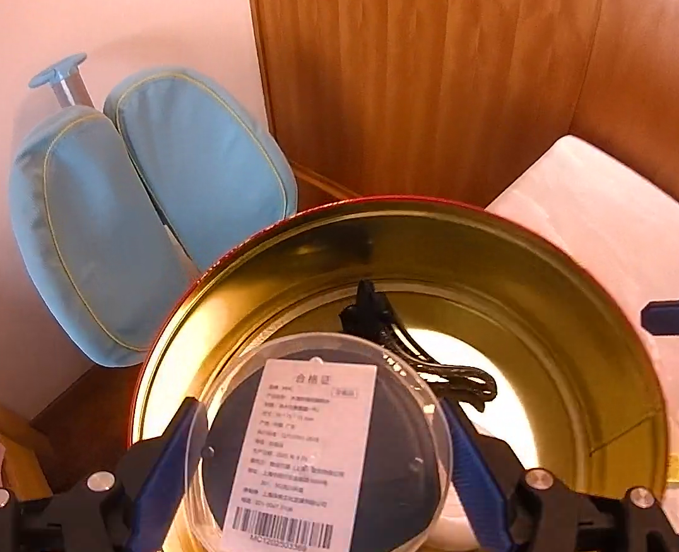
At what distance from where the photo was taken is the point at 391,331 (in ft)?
0.791

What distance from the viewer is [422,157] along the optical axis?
739 mm

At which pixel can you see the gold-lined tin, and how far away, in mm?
[601, 295], 190 mm

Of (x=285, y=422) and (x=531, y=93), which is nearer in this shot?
(x=285, y=422)

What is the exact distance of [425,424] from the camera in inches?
3.94

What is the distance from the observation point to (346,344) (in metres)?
0.116

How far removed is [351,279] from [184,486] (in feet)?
0.698

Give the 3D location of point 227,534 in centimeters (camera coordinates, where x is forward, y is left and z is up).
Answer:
(8.2, 2.9, -6.8)

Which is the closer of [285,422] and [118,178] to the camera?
[285,422]

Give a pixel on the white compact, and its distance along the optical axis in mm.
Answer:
[449, 530], 159 mm

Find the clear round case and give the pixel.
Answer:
(319, 453)

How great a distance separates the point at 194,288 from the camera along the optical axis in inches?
7.60

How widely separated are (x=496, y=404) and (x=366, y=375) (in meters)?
0.169

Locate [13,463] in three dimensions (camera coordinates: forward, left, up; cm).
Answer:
(57.3, 75.2, -41.9)

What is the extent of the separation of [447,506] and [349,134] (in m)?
0.811

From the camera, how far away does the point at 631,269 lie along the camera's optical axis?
31.1 centimetres

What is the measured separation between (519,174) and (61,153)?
0.687 metres

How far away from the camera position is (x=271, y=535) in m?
0.081

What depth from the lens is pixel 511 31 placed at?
0.451 metres

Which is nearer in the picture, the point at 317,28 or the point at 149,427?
the point at 149,427
